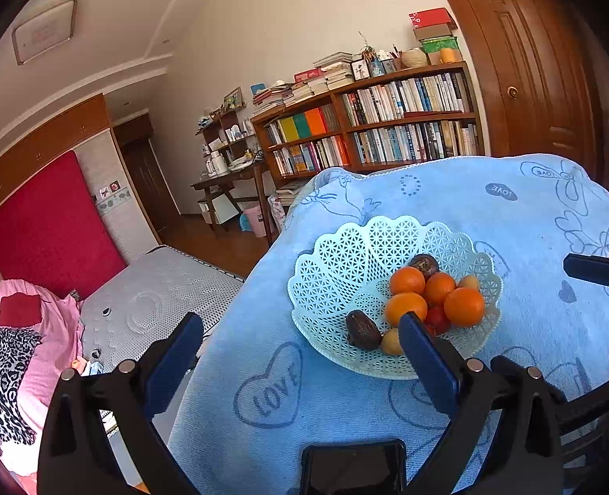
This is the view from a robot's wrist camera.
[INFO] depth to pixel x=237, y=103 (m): 2.068
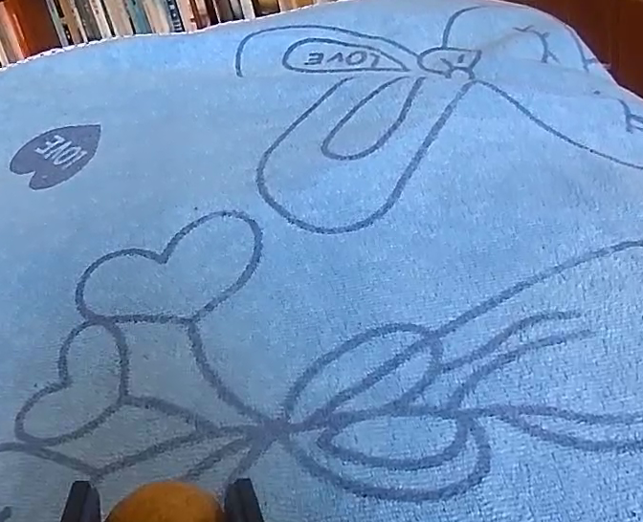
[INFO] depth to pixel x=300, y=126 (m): 0.309
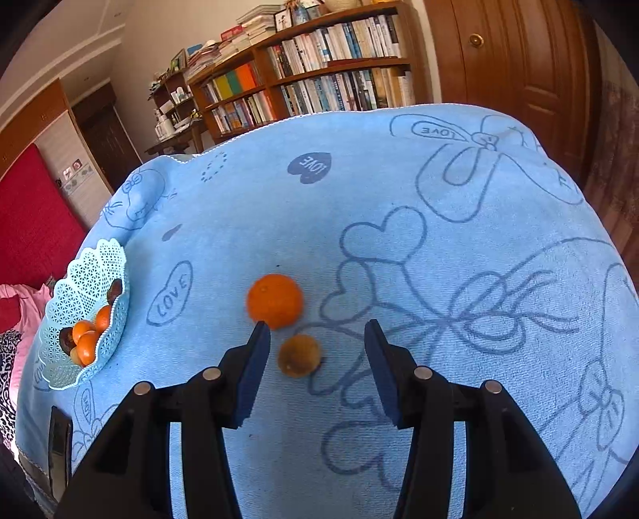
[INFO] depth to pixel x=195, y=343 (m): 0.181
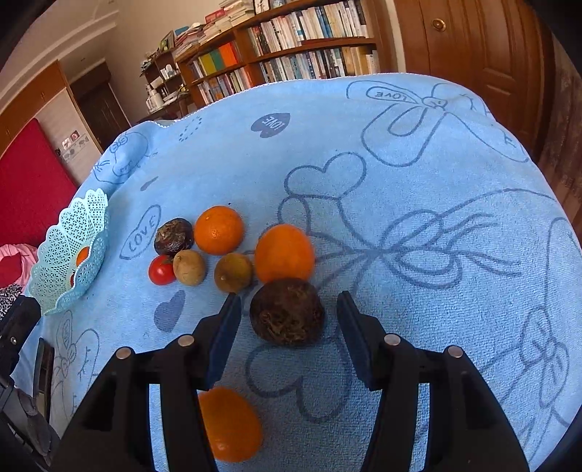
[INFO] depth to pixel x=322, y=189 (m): 0.184
